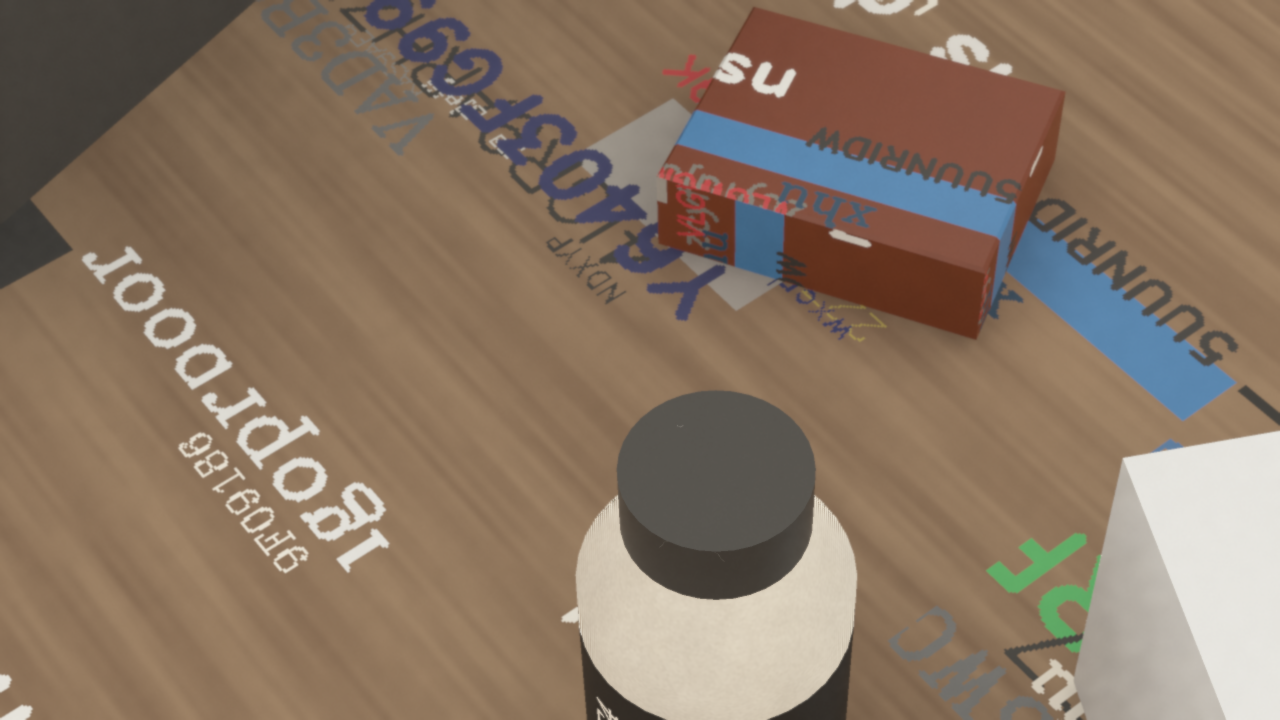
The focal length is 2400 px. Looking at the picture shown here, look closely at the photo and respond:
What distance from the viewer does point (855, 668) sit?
0.448 m

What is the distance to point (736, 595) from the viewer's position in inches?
14.26

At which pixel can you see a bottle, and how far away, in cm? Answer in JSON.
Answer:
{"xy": [716, 573], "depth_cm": 35.7}

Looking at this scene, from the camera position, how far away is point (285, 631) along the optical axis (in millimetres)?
456

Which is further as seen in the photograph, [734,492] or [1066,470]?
[1066,470]

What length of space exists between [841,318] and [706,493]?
148 mm

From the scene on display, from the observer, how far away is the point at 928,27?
1.820 ft

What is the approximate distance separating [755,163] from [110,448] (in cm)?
14.4

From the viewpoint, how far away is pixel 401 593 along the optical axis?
461 millimetres

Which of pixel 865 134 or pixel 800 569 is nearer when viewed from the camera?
pixel 800 569

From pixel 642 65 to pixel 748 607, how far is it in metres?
0.213

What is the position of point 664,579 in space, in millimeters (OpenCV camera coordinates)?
(4, 33, 363)

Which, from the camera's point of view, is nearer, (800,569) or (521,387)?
(800,569)

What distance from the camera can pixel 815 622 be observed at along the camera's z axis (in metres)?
0.372

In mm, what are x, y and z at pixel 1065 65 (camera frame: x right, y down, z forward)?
(97, -67, 546)

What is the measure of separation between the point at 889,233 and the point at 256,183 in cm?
14.2

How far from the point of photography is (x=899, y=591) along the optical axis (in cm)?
45.9

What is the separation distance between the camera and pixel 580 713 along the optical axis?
0.444 metres
